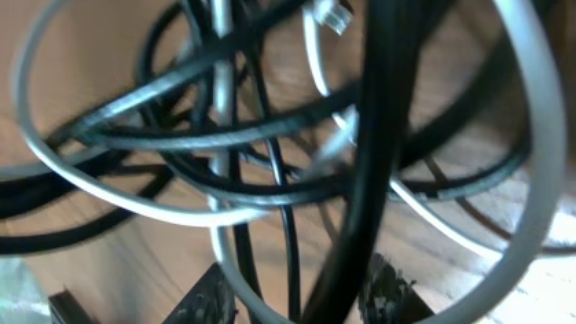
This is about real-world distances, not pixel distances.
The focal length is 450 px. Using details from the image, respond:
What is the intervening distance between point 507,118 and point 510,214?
26 mm

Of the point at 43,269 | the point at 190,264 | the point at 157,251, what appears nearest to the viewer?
the point at 190,264

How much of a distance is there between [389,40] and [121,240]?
341 mm

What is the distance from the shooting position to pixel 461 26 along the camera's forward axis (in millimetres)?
116

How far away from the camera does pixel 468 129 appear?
121 millimetres

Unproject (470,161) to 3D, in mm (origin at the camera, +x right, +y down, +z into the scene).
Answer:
(50, 0, 123)

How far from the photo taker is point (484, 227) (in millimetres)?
124

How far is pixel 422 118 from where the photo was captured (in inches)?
5.16

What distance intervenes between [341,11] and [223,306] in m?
0.10

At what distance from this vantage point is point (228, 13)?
0.307ft

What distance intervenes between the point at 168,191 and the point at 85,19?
0.505 ft

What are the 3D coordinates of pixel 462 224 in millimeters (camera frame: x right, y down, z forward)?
(50, 18, 129)

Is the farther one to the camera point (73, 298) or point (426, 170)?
point (73, 298)

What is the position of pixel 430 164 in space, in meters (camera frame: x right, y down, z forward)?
(0.042, 0.001, 0.132)

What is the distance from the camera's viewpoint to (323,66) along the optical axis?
156mm

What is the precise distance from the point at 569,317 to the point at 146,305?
0.984 feet

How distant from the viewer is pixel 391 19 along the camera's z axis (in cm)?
6.1

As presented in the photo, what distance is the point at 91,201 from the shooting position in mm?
402

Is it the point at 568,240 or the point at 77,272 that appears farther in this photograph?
the point at 77,272

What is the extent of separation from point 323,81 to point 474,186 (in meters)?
0.06

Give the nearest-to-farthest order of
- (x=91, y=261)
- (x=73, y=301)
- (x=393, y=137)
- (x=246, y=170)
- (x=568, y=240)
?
(x=393, y=137) < (x=568, y=240) < (x=246, y=170) < (x=91, y=261) < (x=73, y=301)

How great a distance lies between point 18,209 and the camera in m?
0.10

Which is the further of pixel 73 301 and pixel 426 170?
pixel 73 301
